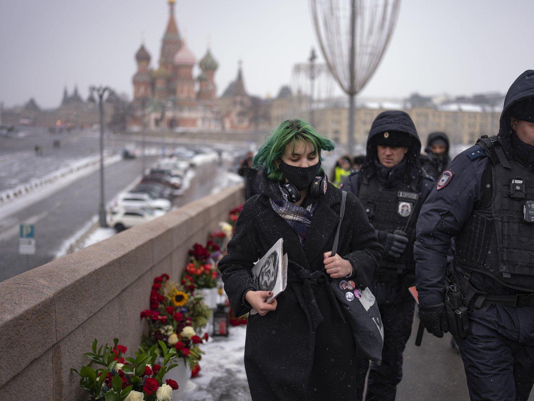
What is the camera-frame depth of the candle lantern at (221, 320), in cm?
591.8
